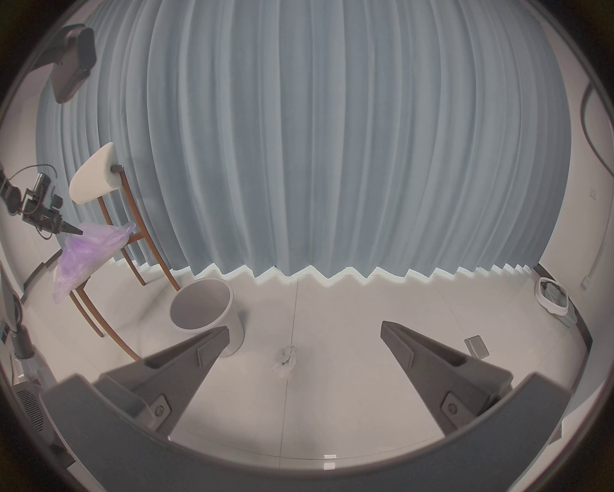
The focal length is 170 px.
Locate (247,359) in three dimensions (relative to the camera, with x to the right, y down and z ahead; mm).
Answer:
(-213, 405, 512)

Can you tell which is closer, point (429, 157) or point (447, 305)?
point (429, 157)

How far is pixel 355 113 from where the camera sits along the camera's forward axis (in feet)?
1.478

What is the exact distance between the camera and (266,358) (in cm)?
51.9

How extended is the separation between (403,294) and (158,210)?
1.287m

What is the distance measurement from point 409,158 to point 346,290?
24.54 inches

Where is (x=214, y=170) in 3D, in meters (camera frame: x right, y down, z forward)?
(-0.396, -0.330, 0.619)

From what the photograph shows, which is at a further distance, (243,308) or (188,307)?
(243,308)

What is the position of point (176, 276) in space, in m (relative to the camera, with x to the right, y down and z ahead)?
(-0.792, 0.177, 0.843)

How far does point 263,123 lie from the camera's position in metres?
0.528

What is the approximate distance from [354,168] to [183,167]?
2.486 feet

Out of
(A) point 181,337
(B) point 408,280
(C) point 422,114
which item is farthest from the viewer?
(B) point 408,280

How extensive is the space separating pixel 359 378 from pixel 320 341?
0.192 m

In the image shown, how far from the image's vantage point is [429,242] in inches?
27.16

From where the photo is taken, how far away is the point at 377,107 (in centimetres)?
44.2

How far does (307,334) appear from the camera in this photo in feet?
1.967

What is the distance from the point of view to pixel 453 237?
0.653 m

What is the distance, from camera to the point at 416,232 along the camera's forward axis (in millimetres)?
662

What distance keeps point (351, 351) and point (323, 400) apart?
19.4 cm

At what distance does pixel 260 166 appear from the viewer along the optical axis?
62.2cm

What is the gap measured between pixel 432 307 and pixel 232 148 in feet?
3.480

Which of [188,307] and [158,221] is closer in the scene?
[188,307]

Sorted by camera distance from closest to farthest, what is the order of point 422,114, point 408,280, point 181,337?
point 422,114 → point 181,337 → point 408,280
